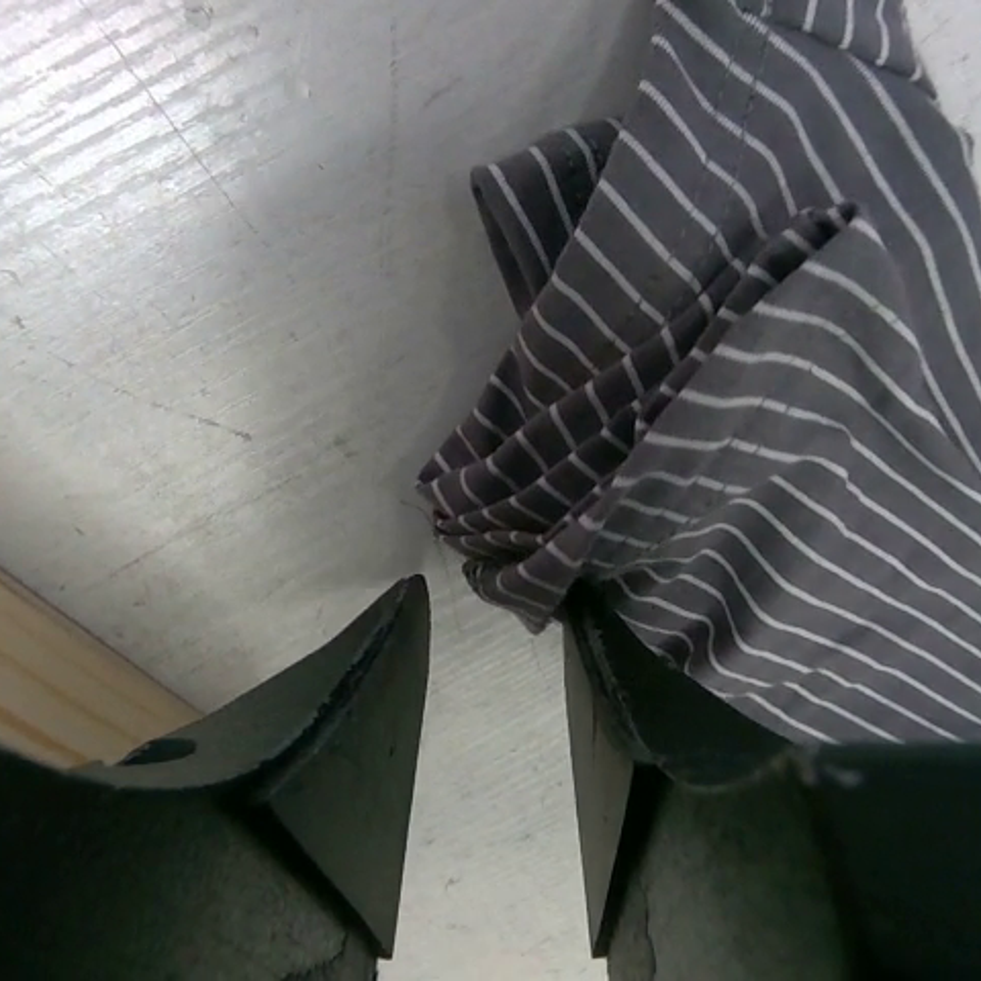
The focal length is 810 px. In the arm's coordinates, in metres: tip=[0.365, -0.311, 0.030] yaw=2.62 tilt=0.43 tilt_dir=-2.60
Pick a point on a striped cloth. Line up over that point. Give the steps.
Striped cloth: pixel (763, 417)
Going straight down, the gripper lands at: (498, 592)
Gap right in the picture ≈ 0.049 m
Gap up in the picture ≈ 0.032 m
Picture right, in the arm's axes = (cos(yaw), sin(yaw)) = (cos(2.62), sin(2.62)) = (-0.867, 0.498)
Picture up, in the arm's axes = (-sin(yaw), cos(yaw)) = (-0.498, -0.867)
Move = gap right × picture right + gap up × picture up = 0.049 × (-0.867, 0.498) + 0.032 × (-0.498, -0.867) = (-0.058, -0.003) m
Target = tip + move = (0.365, -0.311) + (-0.058, -0.003) = (0.307, -0.314) m
Length of the move = √((-0.058)² + (-0.003)²) = 0.058 m
Lined up to begin with (within 0.02 m)? 0.058 ≥ 0.02, so no
